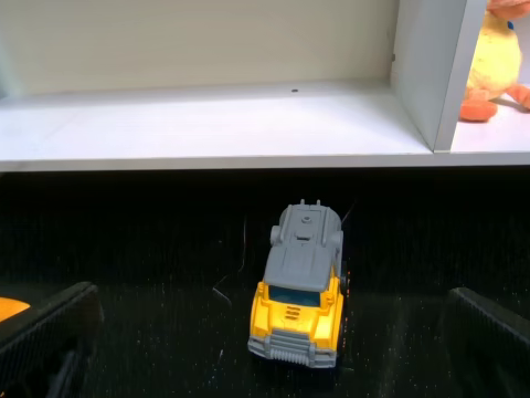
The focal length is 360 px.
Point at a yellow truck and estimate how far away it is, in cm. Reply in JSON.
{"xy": [299, 294], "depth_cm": 21.9}
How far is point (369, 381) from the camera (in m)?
0.229
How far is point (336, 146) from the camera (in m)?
0.295
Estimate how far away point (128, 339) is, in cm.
26.9
